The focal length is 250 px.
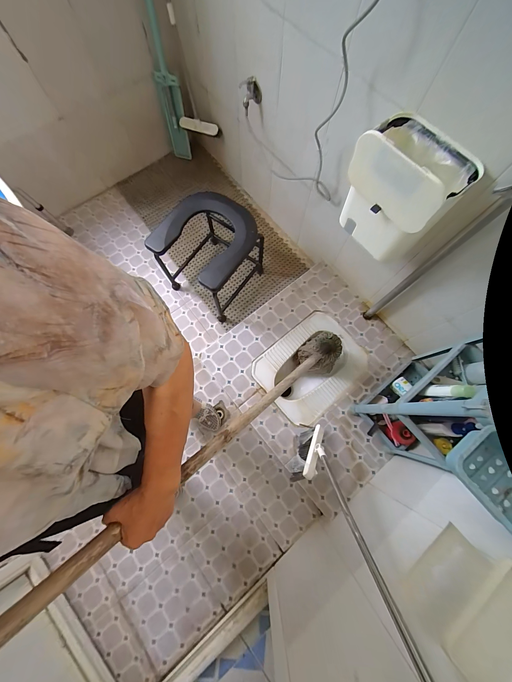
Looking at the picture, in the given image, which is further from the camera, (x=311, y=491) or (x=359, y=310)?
(x=359, y=310)

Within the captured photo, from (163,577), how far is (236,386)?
809 millimetres

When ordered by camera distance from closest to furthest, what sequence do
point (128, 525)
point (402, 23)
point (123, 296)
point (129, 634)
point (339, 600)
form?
point (123, 296) → point (128, 525) → point (402, 23) → point (339, 600) → point (129, 634)

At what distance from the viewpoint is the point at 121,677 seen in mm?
924

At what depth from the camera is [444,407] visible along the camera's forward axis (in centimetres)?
59.3

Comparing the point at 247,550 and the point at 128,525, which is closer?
the point at 128,525

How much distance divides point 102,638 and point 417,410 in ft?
4.632

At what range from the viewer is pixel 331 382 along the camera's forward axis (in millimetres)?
1189

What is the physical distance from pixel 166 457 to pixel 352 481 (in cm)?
95.1

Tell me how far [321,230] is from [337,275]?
0.237m

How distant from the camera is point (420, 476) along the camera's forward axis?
2.851 ft

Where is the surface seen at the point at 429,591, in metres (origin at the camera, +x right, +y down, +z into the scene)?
(0.327, 0.473, 0.477)

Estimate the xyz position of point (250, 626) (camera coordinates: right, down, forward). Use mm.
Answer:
(-20, 1117, 988)

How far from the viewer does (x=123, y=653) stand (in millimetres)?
944

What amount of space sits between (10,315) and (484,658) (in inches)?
29.80

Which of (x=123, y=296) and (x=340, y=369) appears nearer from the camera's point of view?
(x=123, y=296)

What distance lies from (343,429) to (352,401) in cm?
13.2

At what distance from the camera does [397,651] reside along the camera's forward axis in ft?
1.607

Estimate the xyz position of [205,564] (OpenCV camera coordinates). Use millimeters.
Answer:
(-203, 907, 1026)

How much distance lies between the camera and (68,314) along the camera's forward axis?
0.437 ft

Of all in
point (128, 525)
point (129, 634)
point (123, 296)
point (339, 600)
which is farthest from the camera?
point (129, 634)

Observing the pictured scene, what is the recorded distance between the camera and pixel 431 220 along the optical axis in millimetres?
624

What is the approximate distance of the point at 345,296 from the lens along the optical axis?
4.271 feet
